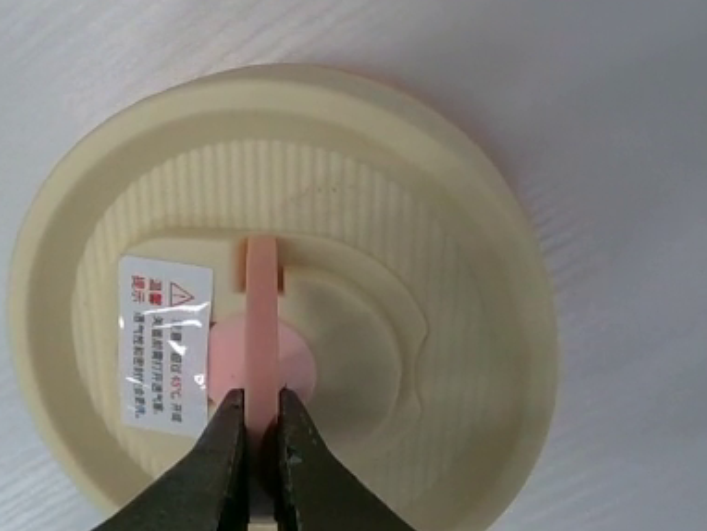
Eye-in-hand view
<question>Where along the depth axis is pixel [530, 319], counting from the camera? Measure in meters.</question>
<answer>Pixel [530, 319] appears at a camera distance of 0.139 metres.</answer>
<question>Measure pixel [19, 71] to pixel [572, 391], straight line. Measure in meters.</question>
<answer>In the real scene, pixel [19, 71] and pixel [572, 391] are separated by 0.180 metres, point to point.</answer>
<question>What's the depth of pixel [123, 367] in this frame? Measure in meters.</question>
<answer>Judging by eye, pixel [123, 367] is 0.143 metres from the camera.</answer>
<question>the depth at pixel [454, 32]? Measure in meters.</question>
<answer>The depth at pixel [454, 32] is 0.184 metres.</answer>
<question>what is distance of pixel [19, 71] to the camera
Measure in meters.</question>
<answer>Pixel [19, 71] appears at a camera distance of 0.197 metres.</answer>
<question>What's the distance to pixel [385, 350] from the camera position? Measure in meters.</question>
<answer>From the lens, pixel [385, 350] is about 0.140 metres away.</answer>
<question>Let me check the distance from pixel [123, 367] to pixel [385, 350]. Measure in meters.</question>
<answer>The real-world distance between pixel [123, 367] and pixel [385, 350] is approximately 0.053 metres.</answer>
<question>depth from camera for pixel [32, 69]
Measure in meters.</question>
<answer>The camera sees pixel [32, 69] at a depth of 0.197 metres.</answer>
